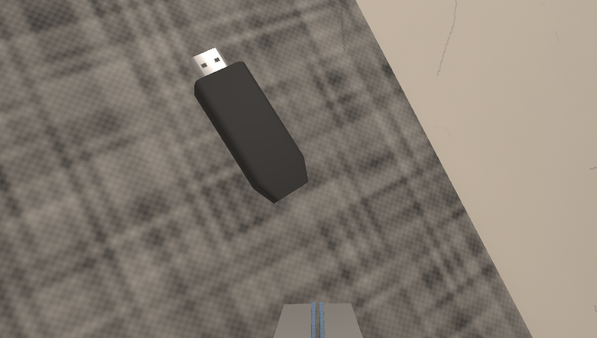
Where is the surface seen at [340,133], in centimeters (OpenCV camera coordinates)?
(1.2, -1.0, 11.1)

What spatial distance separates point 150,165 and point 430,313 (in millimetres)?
84

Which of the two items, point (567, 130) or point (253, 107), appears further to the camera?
point (567, 130)

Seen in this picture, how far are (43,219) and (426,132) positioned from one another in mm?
105

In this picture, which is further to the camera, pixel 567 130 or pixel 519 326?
pixel 567 130

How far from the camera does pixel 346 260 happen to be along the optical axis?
4.05 inches

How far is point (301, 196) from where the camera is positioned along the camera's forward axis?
104 millimetres

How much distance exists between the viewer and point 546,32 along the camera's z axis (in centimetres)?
14.6

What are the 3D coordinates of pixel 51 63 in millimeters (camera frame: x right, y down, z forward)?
(-58, -25, 96)

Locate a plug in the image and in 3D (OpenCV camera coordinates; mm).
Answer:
(248, 125), at (-12, -11, 96)

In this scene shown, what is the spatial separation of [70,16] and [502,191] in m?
0.133

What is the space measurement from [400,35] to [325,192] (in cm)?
6.1

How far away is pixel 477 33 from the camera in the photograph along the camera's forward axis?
13.6 centimetres

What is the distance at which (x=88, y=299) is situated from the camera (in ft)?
0.283

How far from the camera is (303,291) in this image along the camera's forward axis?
98 mm

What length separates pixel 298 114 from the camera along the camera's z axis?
109 millimetres

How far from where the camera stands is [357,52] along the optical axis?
119mm

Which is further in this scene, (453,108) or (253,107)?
(453,108)
